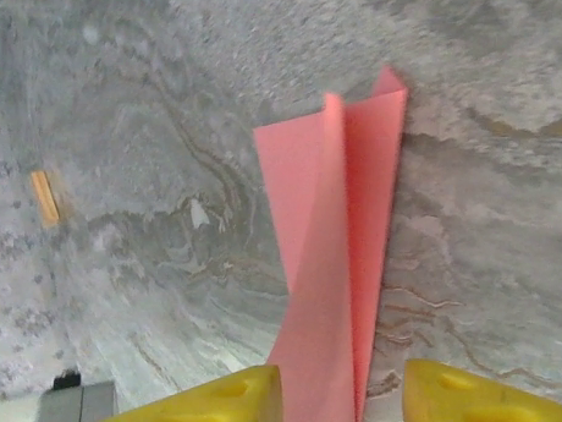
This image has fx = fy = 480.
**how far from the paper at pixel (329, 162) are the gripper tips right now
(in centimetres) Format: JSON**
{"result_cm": 9.9}

